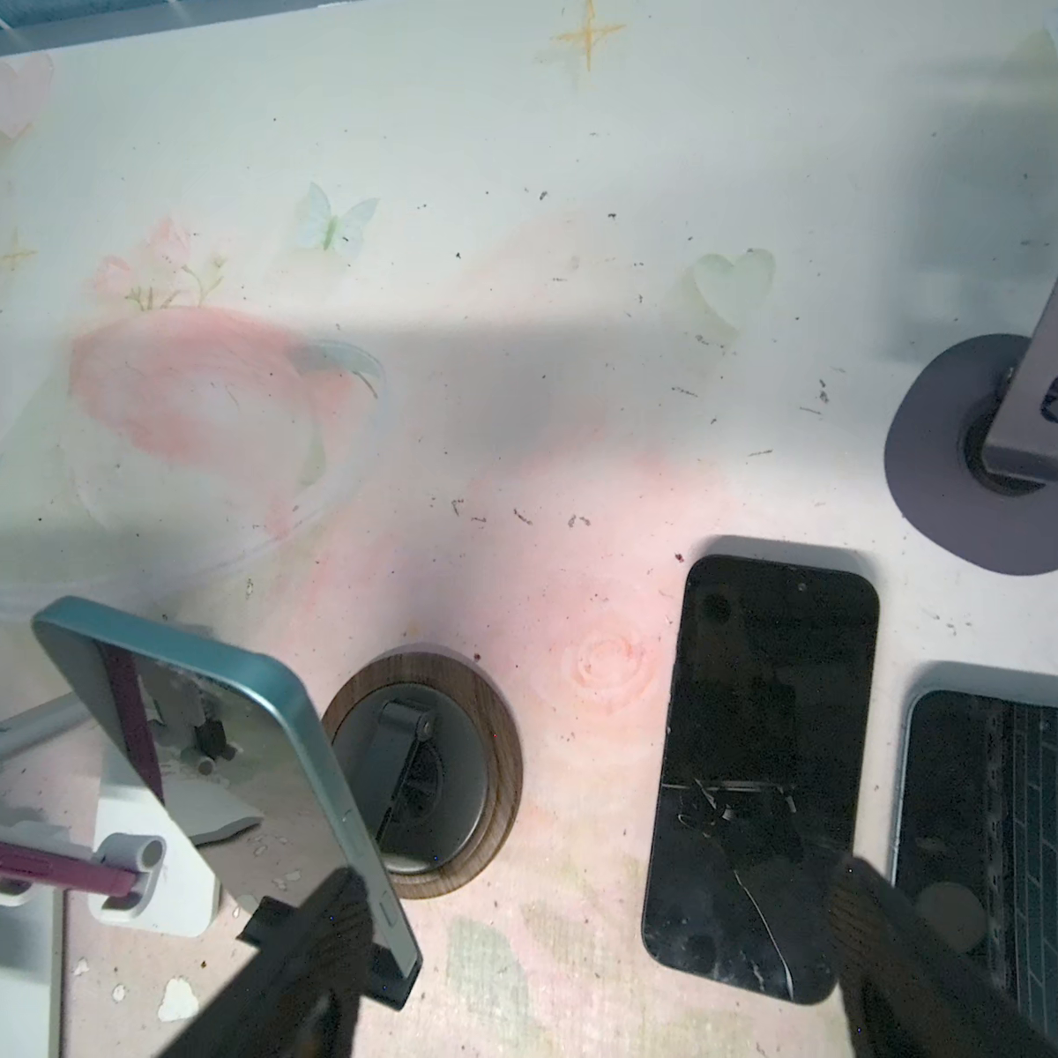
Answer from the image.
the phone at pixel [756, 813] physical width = 7.2 cm
